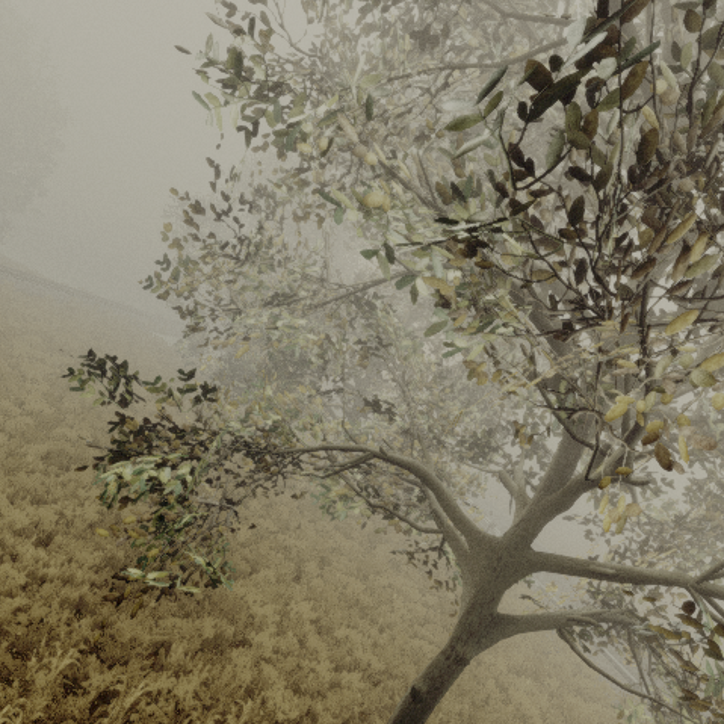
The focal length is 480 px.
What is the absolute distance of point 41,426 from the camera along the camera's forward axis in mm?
11462

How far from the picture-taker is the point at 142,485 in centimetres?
520

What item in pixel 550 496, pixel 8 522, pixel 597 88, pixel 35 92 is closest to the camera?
pixel 597 88

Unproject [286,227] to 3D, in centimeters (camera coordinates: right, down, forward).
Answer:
(-466, -822, 3077)

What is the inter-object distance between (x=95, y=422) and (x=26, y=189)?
104 ft

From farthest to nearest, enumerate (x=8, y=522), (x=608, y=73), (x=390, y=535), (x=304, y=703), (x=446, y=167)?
(x=390, y=535) → (x=446, y=167) → (x=8, y=522) → (x=304, y=703) → (x=608, y=73)

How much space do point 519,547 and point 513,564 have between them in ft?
0.76

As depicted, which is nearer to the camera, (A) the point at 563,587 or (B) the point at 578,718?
(B) the point at 578,718

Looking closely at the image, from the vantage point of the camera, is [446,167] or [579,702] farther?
[579,702]

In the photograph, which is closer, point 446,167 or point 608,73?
point 608,73

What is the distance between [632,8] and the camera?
1.93 metres

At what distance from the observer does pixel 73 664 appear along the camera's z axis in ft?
17.8

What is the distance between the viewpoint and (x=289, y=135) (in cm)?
442

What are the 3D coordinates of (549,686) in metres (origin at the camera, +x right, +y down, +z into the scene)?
(4.67, 8.09, 11.42)

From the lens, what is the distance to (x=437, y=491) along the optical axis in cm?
689

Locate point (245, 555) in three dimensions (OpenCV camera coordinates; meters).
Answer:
(-2.55, 4.29, 10.39)

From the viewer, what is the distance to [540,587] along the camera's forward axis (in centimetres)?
2181

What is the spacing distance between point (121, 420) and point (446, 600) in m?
9.94

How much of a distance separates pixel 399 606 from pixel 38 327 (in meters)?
18.7

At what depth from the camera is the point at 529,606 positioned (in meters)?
16.7

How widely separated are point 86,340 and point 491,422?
20.5m
